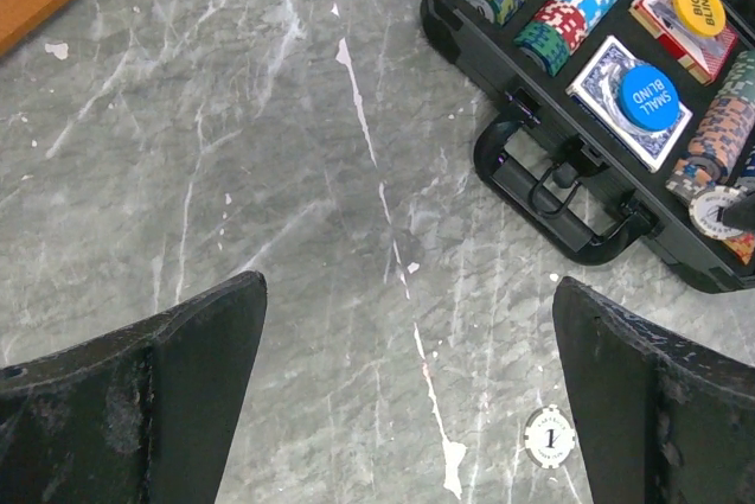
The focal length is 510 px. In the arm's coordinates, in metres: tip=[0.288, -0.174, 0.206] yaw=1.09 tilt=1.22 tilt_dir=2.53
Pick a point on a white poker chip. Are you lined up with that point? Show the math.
White poker chip: at (549, 433)
Spot straight below the gripper: (310, 335)
Offset right in the picture: about 0.169 m
Offset up in the picture: about -0.060 m
Picture right, in the arm's axes = (cos(yaw), sin(yaw)) = (cos(1.09), sin(1.09)) = (0.462, 0.887)
Picture up, in the arm's axes = (-sin(yaw), cos(yaw)) = (-0.887, 0.462)
Move = offset right * picture right + offset up * picture up = 0.169 * (0.462, 0.887) + (-0.060) * (-0.887, 0.462) = (0.131, 0.122) m
Target = tip + move = (0.288, -0.174) + (0.131, 0.122) = (0.419, -0.052) m
Distance to move = sqrt(0.131^2 + 0.122^2) = 0.179 m
Lined up (within 0.02 m)? 0.179 >= 0.02, so no
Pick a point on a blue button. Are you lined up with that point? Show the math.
Blue button: at (647, 95)
Spot straight below the gripper: (310, 335)
Offset right in the picture: about 0.211 m
Offset up in the picture: about 0.171 m
Picture right, in the arm's axes = (cos(yaw), sin(yaw)) = (cos(1.09), sin(1.09)) = (0.462, 0.887)
Picture up, in the arm's axes = (-sin(yaw), cos(yaw)) = (-0.887, 0.462)
Move = offset right * picture right + offset up * picture up = 0.211 * (0.462, 0.887) + 0.171 * (-0.887, 0.462) = (-0.054, 0.266) m
Target = tip + move = (0.288, -0.174) + (-0.054, 0.266) = (0.234, 0.092) m
Distance to move = sqrt((-0.054)^2 + 0.266^2) = 0.271 m
Lined up (within 0.02 m)? 0.271 >= 0.02, so no
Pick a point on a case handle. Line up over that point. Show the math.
Case handle: at (587, 248)
Spot straight below the gripper: (310, 335)
Offset right in the picture: about 0.195 m
Offset up in the picture: about 0.071 m
Picture right, in the arm's axes = (cos(yaw), sin(yaw)) = (cos(1.09), sin(1.09)) = (0.462, 0.887)
Picture up, in the arm's axes = (-sin(yaw), cos(yaw)) = (-0.887, 0.462)
Move = offset right * picture right + offset up * picture up = 0.195 * (0.462, 0.887) + 0.071 * (-0.887, 0.462) = (0.027, 0.206) m
Target = tip + move = (0.288, -0.174) + (0.027, 0.206) = (0.315, 0.032) m
Distance to move = sqrt(0.027^2 + 0.206^2) = 0.208 m
Lined up before the move (within 0.02 m)? 0.208 >= 0.02, so no
